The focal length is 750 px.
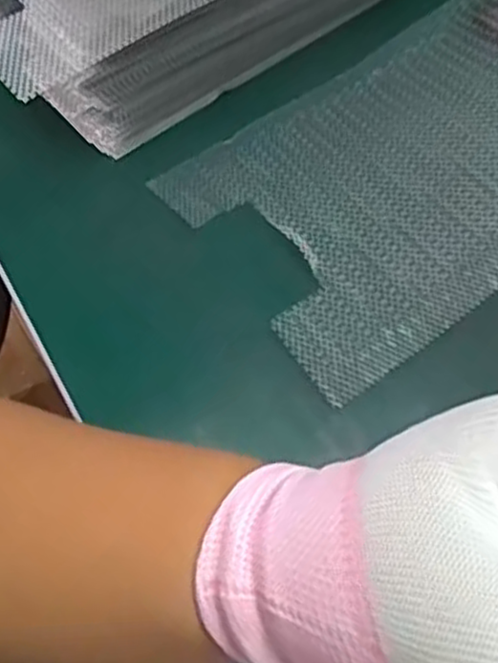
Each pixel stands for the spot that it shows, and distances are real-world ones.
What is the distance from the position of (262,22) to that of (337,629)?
17.08 inches

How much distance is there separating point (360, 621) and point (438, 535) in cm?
2.7

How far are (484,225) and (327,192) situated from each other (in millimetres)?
99

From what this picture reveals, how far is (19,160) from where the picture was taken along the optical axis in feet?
1.696

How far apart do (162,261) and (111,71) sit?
0.122 m

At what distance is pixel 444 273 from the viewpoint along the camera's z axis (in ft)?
1.485

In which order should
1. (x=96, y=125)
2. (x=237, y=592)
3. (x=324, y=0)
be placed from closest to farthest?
(x=237, y=592) → (x=96, y=125) → (x=324, y=0)

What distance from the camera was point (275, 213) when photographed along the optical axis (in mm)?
476

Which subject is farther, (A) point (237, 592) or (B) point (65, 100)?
(B) point (65, 100)

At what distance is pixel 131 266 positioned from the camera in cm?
45.6

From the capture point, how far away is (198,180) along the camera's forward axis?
49.2cm

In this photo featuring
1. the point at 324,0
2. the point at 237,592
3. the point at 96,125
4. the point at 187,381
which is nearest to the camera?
the point at 237,592

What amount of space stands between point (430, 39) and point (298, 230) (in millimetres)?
195

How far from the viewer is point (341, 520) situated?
7.37 inches

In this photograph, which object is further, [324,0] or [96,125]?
[324,0]

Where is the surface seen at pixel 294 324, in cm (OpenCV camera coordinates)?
(2.6, -0.5, 44.1)

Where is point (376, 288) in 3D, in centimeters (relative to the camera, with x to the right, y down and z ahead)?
(7.5, -2.6, 45.2)

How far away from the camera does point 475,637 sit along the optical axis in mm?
168

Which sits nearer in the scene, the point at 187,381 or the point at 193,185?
the point at 187,381

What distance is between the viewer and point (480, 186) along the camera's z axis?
0.476 metres

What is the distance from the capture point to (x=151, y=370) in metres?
0.421

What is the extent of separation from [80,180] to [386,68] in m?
0.231

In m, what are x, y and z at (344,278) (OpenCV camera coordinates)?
(0.057, -0.033, 0.456)
